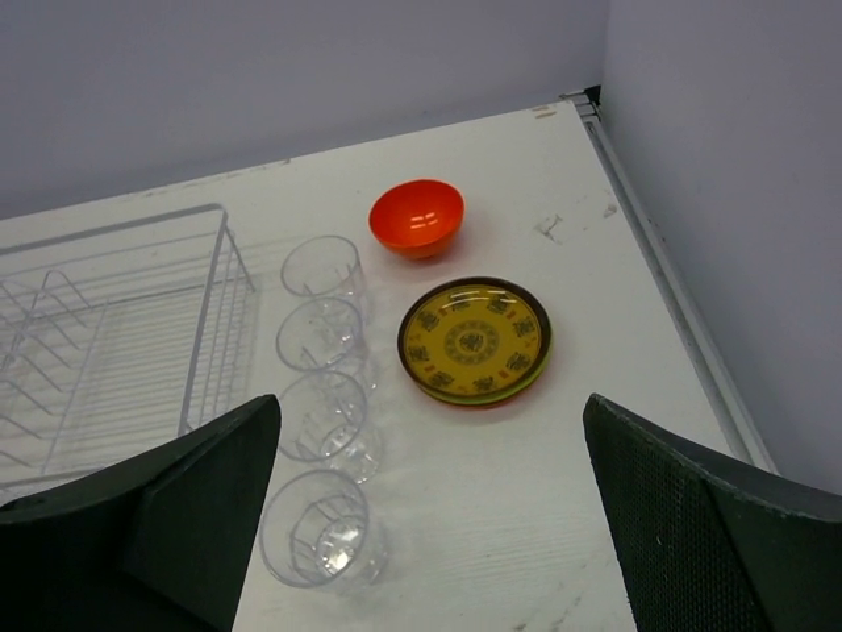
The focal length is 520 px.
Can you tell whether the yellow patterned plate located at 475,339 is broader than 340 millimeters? No.
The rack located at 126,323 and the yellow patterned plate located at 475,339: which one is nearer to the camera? yellow patterned plate
